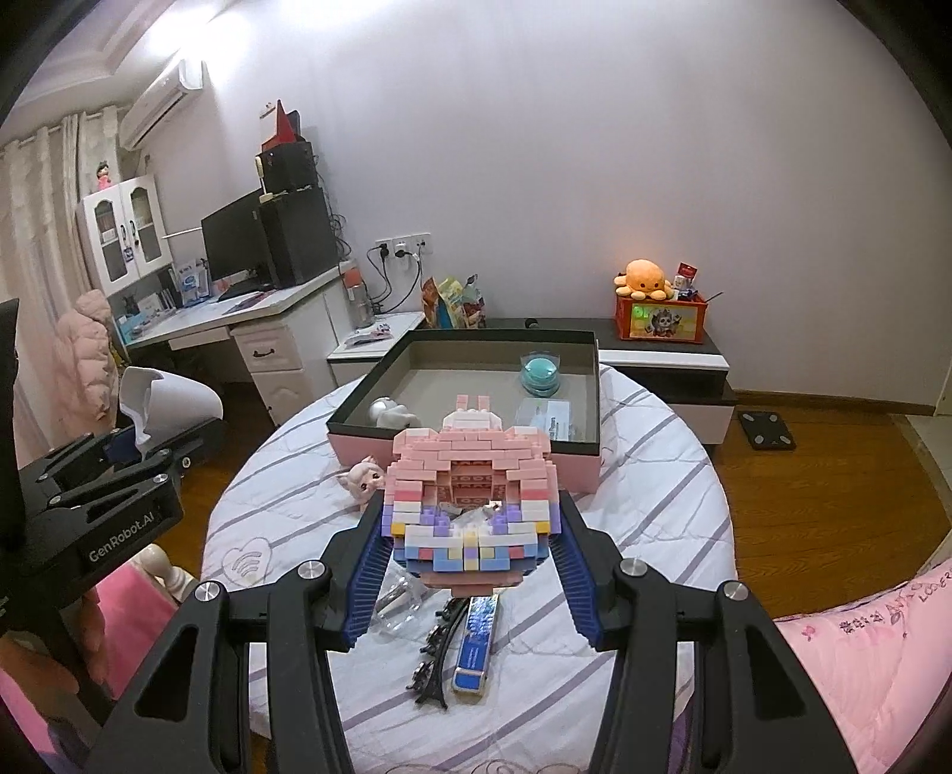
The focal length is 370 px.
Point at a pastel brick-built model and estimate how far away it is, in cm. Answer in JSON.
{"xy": [470, 463], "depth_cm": 10.4}
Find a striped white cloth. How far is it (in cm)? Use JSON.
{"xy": [659, 498], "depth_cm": 29.7}
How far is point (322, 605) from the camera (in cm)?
6.8
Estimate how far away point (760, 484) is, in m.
1.028
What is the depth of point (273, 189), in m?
1.068
